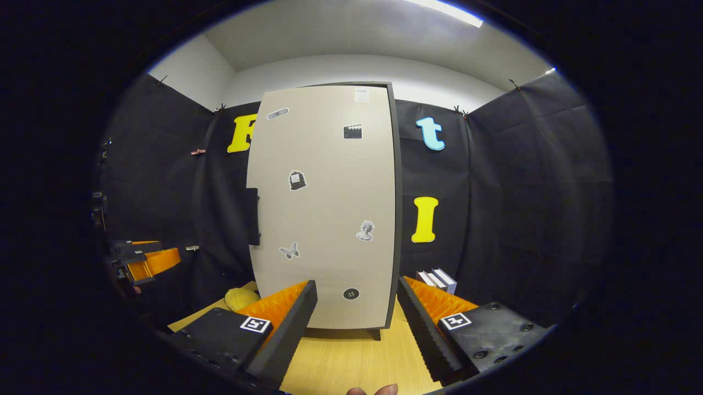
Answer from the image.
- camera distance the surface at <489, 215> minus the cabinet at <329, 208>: 44.0 centimetres
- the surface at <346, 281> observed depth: 36.8 centimetres
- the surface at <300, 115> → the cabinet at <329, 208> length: 25.5 centimetres
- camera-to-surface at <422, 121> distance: 100.2 centimetres
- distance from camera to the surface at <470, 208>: 97.0 centimetres
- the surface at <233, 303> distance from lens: 43.8 centimetres
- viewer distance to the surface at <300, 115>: 35.1 centimetres
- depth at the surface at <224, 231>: 67.0 centimetres
